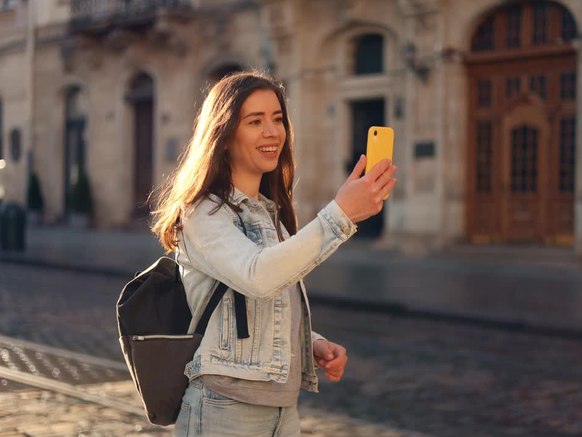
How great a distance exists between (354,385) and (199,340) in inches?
160

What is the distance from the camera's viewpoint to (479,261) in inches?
641

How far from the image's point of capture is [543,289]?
39.5 feet

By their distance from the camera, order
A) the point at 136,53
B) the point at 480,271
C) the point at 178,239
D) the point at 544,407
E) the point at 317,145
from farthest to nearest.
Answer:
the point at 136,53
the point at 317,145
the point at 480,271
the point at 544,407
the point at 178,239

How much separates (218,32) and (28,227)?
28.0 ft

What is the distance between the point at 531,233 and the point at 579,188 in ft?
4.68

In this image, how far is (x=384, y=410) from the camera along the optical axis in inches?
212

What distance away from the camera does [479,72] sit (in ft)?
56.2

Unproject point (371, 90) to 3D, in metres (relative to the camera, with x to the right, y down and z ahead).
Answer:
(1.69, -2.68, 18.65)

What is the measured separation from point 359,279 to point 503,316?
3891 mm

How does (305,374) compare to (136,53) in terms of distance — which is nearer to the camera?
(305,374)

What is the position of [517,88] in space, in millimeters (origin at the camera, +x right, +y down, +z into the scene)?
(4195, -2402, 16540)

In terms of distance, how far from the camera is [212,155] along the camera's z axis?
7.40ft

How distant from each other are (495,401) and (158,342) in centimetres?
397

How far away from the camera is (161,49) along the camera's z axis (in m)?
23.1

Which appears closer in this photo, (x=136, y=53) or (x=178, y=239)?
(x=178, y=239)

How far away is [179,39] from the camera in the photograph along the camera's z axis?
72.8 ft

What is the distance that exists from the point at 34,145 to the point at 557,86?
16386 mm

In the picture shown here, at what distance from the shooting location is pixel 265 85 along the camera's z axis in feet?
7.59

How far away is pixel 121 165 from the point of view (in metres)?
24.3

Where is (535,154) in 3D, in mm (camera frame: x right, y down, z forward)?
(4491, -1175, 16415)

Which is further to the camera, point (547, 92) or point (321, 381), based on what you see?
point (547, 92)

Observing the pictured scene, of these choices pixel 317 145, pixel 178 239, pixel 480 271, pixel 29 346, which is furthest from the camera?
pixel 317 145
